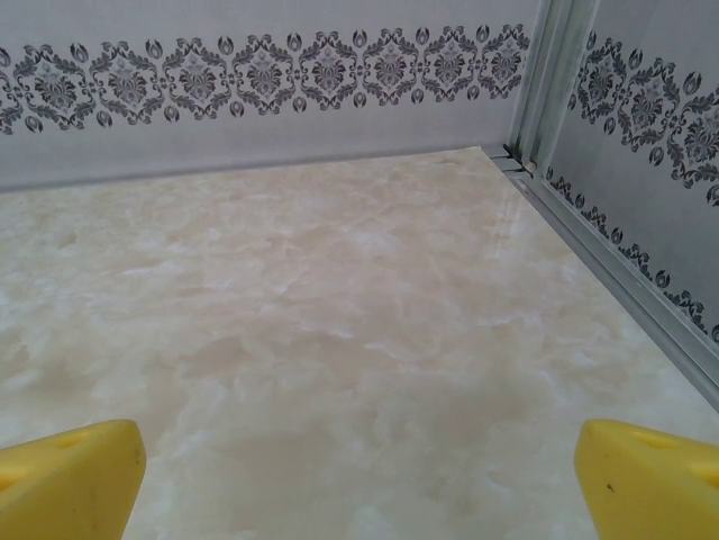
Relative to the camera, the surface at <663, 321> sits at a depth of 29.6 centimeters.
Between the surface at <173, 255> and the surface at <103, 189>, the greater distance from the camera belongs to the surface at <103, 189>.
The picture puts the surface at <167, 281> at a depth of 29.3 centimeters.
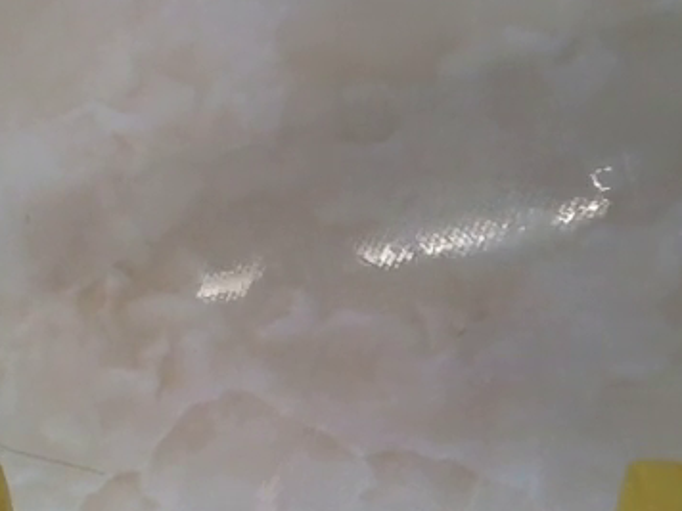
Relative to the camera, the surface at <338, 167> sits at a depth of 13.4 centimeters.
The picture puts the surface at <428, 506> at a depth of 13.4 centimeters.
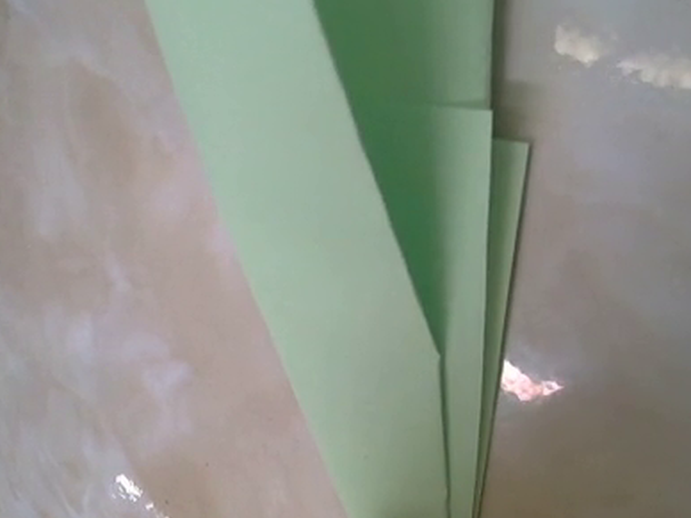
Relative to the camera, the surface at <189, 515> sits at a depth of 12.5 centimeters.
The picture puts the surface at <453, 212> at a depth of 7.6 centimeters.
